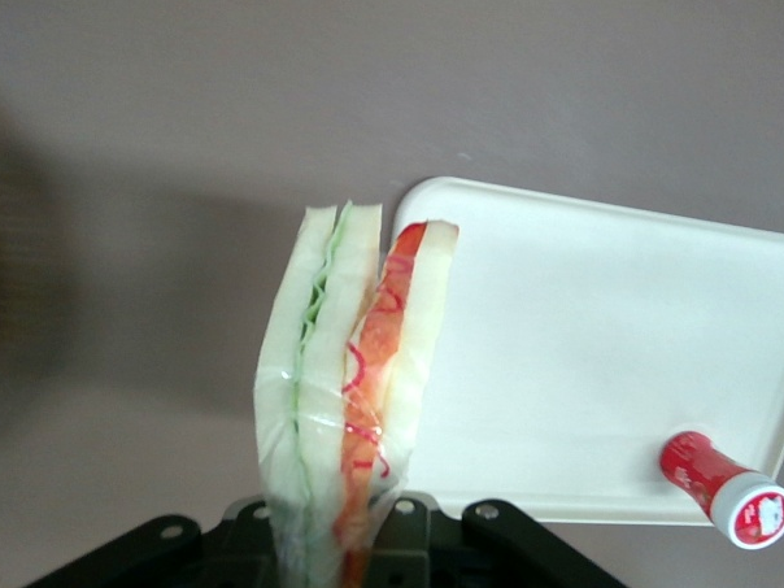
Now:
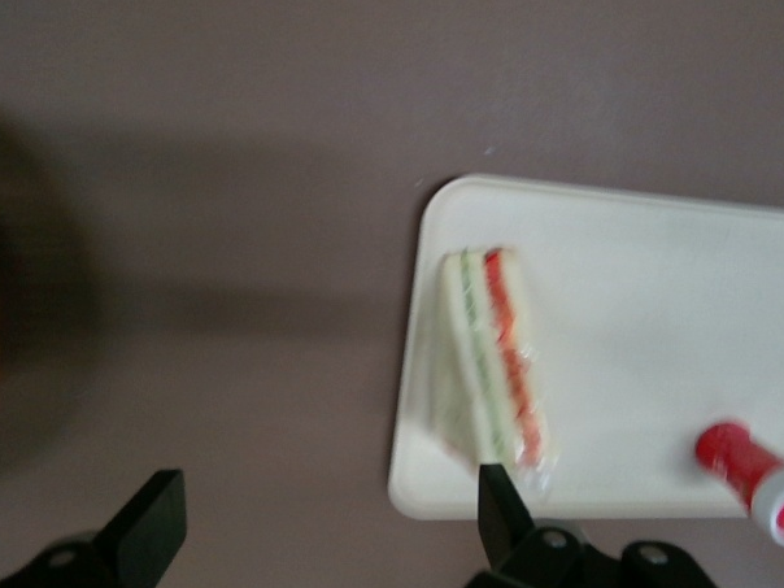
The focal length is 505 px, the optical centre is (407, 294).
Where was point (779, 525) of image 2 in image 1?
[737, 528]
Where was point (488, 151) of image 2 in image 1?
[463, 155]
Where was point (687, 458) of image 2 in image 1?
[650, 466]
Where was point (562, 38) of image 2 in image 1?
[534, 53]
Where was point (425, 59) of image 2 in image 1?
[405, 64]
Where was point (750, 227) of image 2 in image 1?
[710, 242]
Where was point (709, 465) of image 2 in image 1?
[671, 473]
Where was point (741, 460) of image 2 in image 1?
[703, 468]
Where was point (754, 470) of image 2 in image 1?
[715, 478]
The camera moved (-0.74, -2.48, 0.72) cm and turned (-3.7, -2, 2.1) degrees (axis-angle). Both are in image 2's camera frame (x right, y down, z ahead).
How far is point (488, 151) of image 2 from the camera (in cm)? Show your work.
Match in image 1: (463, 155)
Lens distortion: small
Without the rotation = (463, 155) rotated by (3.7, 2, -2.1) degrees = (476, 116)
Parallax in y = 116 − 151 = -35 px
Pixels from centre = 116 − 294 = -178 px
Depth = (focal length × move down − pixels from centre × move ahead) ÷ parallax = (505 × (-2.48) − (-178) × 0.72) ÷ (-35) = (-1252.4 − (-128.16)) ÷ (-35) = -1124.24 ÷ (-35) = 32.1 cm
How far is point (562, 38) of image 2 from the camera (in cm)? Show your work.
Match in image 1: (534, 53)
Lens distortion: small
Without the rotation = (534, 53) rotated by (3.7, 2, -2.1) degrees = (548, 4)
Parallax in y = 4 − 38 = -34 px
Pixels from centre = 4 − 294 = -290 px
Depth = (focal length × move down − pixels from centre × move ahead) ÷ parallax = (505 × (-2.48) − (-290) × 0.72) ÷ (-34) = (-1252.4 − (-208.8)) ÷ (-34) = -1043.6 ÷ (-34) = 30.7 cm
